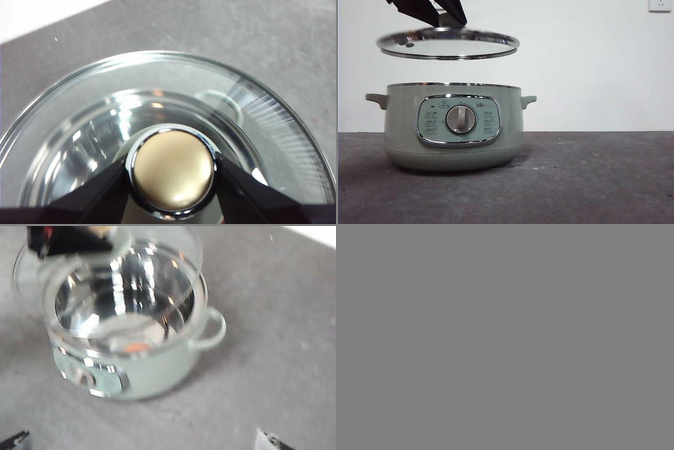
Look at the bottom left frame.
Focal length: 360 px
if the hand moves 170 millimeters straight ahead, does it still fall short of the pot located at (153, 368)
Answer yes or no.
yes

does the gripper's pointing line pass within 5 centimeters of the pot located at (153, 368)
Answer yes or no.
no

